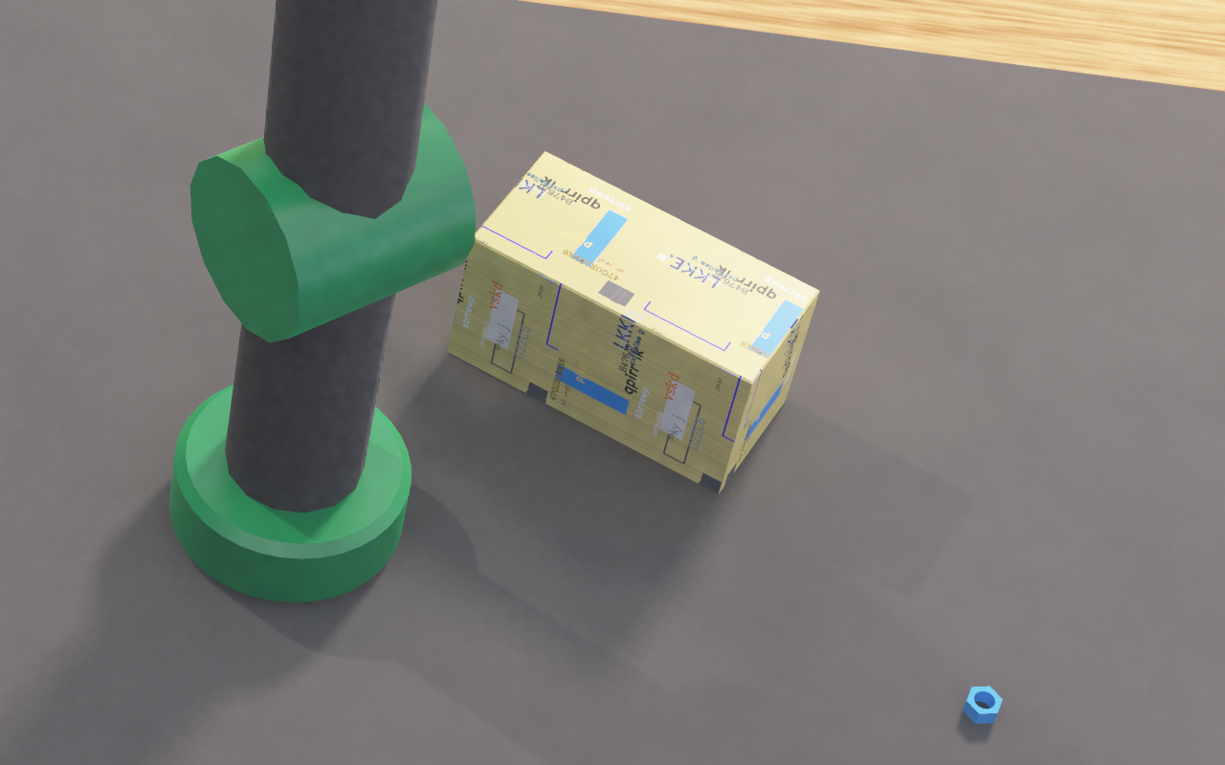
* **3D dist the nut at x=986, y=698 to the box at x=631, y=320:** 0.2 m.
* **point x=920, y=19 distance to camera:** 2.8 m.
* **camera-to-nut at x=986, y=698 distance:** 1.3 m.
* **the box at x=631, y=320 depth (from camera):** 1.3 m.
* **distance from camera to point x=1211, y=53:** 2.9 m.
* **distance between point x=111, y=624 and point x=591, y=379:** 0.2 m.
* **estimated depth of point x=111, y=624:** 1.3 m.
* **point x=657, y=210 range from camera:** 1.4 m.
